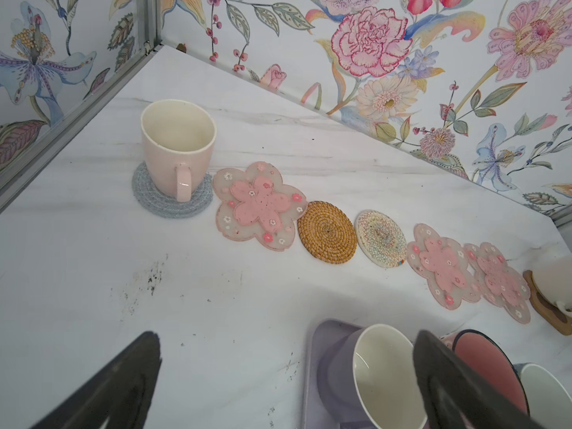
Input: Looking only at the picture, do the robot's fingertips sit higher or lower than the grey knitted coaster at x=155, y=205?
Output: Lower
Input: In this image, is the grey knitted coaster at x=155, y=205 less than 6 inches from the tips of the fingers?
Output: No
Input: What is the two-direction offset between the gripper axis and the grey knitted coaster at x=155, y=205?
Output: Left 6.7 inches, down 3.0 inches
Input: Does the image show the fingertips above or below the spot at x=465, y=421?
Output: Above
